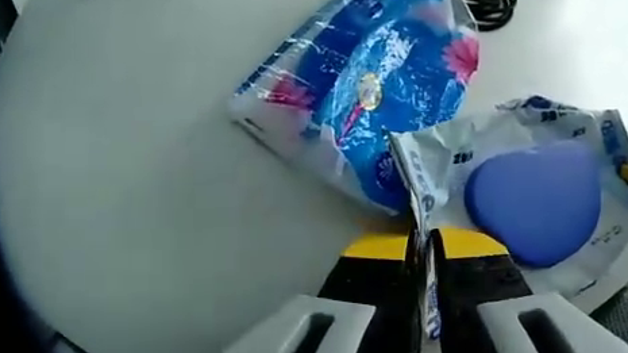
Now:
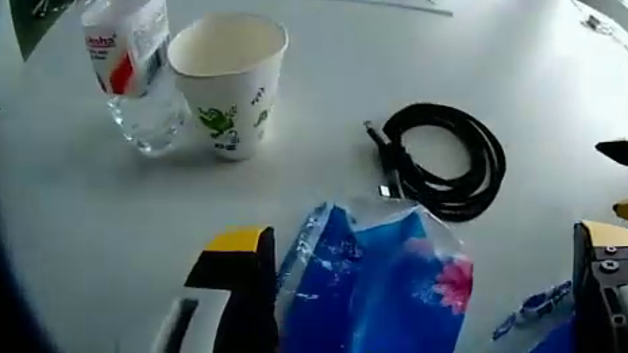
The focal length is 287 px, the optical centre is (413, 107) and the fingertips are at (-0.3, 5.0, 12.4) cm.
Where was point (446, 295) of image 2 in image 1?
[452, 63]
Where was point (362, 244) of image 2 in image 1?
[384, 5]
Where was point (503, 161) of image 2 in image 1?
[515, 4]
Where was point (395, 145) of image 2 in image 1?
out of view
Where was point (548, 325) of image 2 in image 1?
[549, 133]
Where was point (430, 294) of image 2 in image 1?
[437, 57]
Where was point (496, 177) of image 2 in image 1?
[508, 11]
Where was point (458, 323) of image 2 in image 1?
[459, 92]
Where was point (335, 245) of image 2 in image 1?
[364, 4]
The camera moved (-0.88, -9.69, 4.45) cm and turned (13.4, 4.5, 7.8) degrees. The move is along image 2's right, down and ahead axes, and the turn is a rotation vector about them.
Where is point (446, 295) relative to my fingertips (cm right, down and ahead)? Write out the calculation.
Same point in image 1: (452, 63)
Lens distortion: too large to triangulate
Estimated depth ~ 14.3 cm
Right of the camera ~ 1.9 cm
Down from the camera ~ 11.1 cm
Offset = (right, down, depth) - fingertips = (1.9, 11.1, 14.3) - (-0.3, 5.0, 12.4) = (2.2, 6.1, 1.9) cm
Between the fingers? no
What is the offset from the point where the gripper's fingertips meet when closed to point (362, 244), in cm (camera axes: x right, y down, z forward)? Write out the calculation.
Same point in image 1: (384, 5)
Lens distortion: too large to triangulate
Estimated depth ~ 14.2 cm
Right of the camera ~ -2.8 cm
Down from the camera ~ 7.4 cm
Offset = (right, down, depth) - fingertips = (-2.8, 7.4, 14.2) - (-0.3, 5.0, 12.4) = (-2.5, 2.4, 1.8) cm
Between the fingers? no
